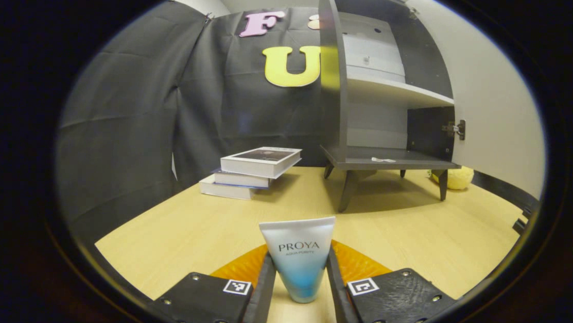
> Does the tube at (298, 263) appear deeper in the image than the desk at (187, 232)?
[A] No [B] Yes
A
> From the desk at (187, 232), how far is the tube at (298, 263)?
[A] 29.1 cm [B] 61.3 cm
A
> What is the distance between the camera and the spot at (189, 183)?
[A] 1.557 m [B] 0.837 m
B
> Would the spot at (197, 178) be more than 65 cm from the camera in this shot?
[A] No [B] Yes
B
